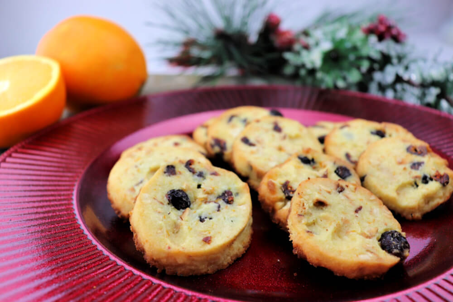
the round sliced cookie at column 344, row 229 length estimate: 2.2 inches
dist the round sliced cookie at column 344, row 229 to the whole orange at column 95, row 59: 8.1 inches
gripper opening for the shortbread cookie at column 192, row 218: 2.0 inches
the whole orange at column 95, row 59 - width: 2.8 inches
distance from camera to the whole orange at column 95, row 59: 14.8 inches
